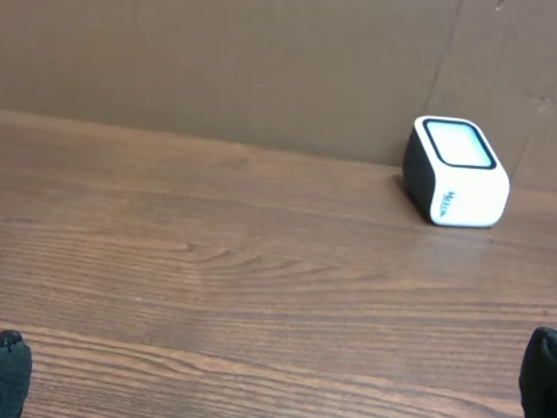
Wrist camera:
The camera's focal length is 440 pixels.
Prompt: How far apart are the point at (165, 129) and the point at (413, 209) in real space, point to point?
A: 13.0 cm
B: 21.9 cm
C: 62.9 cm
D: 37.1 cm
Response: D: 37.1 cm

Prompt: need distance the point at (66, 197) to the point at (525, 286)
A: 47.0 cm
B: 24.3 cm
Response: A: 47.0 cm

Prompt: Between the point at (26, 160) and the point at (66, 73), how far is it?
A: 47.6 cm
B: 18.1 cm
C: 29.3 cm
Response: B: 18.1 cm

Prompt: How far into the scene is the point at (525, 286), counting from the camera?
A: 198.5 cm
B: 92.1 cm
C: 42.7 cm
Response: C: 42.7 cm

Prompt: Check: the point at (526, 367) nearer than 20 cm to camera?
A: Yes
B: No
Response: A: Yes

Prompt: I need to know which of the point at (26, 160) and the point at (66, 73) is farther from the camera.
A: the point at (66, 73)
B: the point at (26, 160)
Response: A: the point at (66, 73)

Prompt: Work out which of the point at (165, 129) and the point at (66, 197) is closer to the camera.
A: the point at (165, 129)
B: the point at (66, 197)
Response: B: the point at (66, 197)

